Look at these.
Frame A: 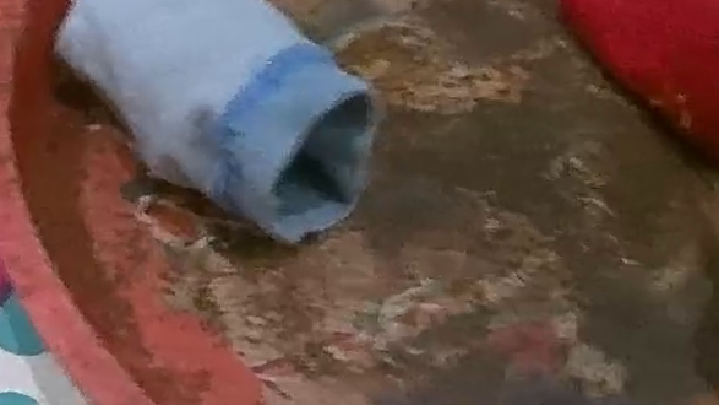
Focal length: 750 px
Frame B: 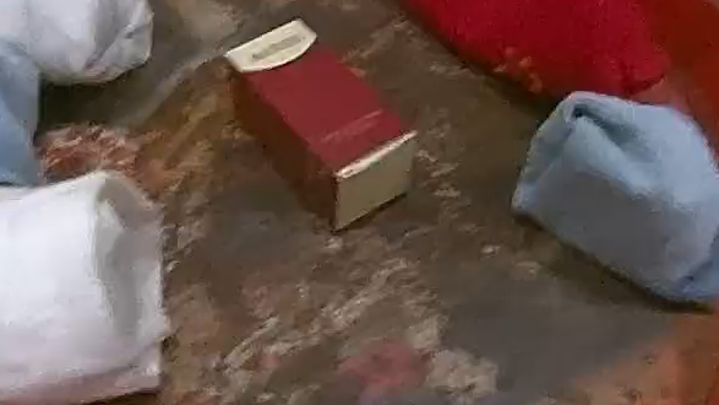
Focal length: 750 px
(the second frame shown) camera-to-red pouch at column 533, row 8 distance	23.0 cm.
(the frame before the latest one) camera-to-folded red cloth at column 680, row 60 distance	23.2 cm.
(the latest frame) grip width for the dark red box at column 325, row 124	3.7 cm.
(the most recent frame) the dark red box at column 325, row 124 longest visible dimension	6.6 cm.
